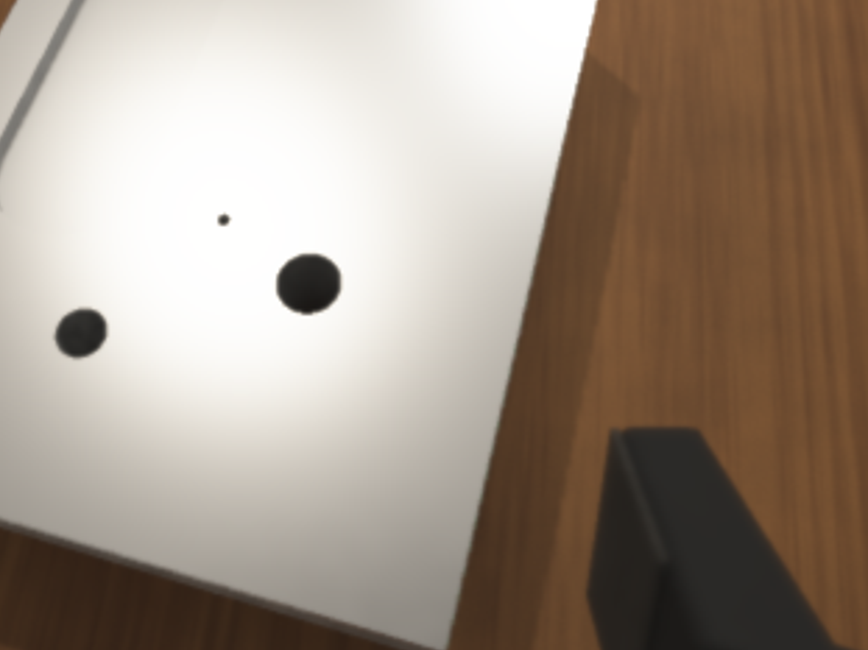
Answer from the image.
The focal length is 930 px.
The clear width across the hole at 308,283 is 16 millimeters.
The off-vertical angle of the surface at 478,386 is 90 degrees.
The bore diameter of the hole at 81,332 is 13 millimeters.
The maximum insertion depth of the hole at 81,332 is 21 millimeters.
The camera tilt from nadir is 20 degrees.
